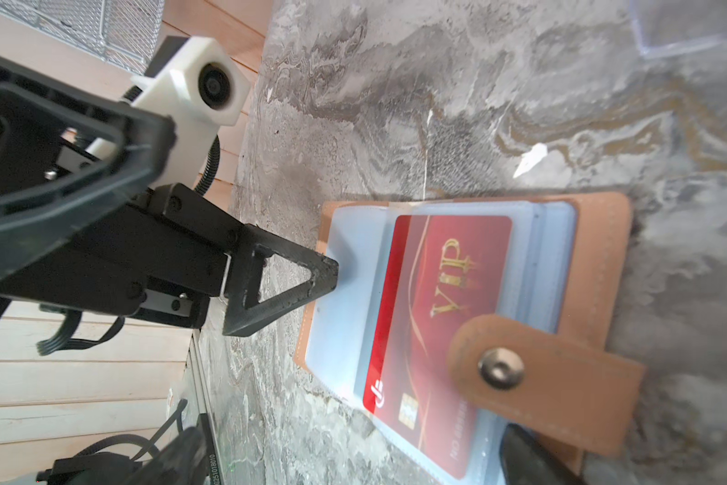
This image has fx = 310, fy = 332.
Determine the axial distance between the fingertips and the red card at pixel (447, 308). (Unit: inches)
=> ~1.4 inches
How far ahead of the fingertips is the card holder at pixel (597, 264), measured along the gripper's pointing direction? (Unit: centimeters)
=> ~1.5 centimeters
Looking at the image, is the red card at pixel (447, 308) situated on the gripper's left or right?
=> right
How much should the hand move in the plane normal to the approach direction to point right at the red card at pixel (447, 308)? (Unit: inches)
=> right by 1.3 inches, up by 1.0 inches
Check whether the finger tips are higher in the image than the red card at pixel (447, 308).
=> no
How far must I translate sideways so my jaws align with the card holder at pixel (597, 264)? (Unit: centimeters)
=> right by 6.7 centimeters
